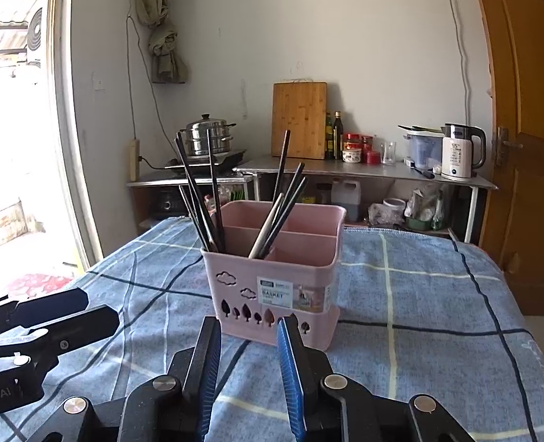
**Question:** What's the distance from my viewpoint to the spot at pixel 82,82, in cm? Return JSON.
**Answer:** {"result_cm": 112.8}

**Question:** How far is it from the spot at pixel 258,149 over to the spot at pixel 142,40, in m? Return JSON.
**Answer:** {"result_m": 1.016}

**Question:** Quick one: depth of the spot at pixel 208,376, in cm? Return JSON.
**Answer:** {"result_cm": 8.3}

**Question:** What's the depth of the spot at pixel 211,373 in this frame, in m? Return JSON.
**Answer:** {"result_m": 0.087}

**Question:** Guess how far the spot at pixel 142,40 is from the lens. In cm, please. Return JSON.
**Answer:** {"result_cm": 143.7}

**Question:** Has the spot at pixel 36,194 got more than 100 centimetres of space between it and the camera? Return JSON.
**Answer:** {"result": true}

